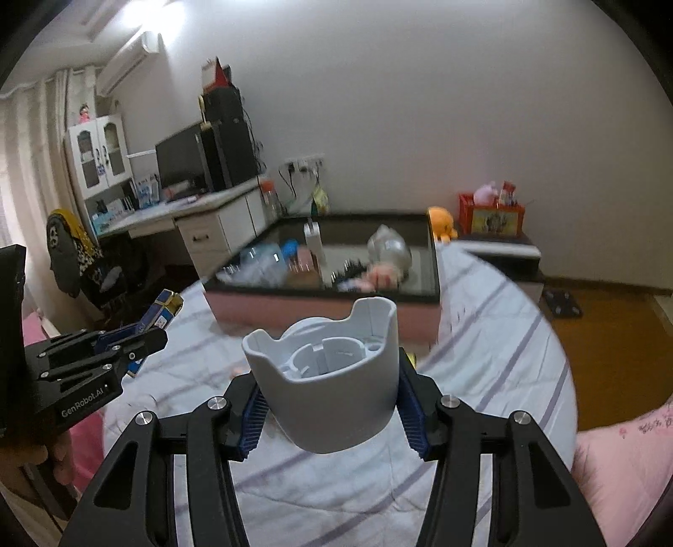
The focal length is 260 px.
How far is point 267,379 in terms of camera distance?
0.08 metres

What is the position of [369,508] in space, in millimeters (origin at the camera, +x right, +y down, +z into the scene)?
(25, 142, 121)

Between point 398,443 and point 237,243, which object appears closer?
point 398,443

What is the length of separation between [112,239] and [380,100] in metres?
2.04

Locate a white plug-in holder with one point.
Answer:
(326, 375)

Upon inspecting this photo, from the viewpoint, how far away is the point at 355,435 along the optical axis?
86 millimetres

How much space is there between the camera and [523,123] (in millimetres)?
839

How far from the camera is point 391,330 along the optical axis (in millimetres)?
84

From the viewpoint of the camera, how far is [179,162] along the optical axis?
1.32 metres

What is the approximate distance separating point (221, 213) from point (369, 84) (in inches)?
38.09

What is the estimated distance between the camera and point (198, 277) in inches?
77.23

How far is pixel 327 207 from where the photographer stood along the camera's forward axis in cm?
133.6

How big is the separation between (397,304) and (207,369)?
0.670ft

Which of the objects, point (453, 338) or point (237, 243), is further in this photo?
point (237, 243)

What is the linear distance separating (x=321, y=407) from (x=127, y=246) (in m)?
2.13

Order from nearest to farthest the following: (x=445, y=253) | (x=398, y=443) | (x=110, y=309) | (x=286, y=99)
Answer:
(x=398, y=443)
(x=445, y=253)
(x=286, y=99)
(x=110, y=309)

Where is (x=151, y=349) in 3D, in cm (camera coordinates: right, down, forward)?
(-13.2, 4.5, 15.4)

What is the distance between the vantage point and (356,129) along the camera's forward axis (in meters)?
1.15
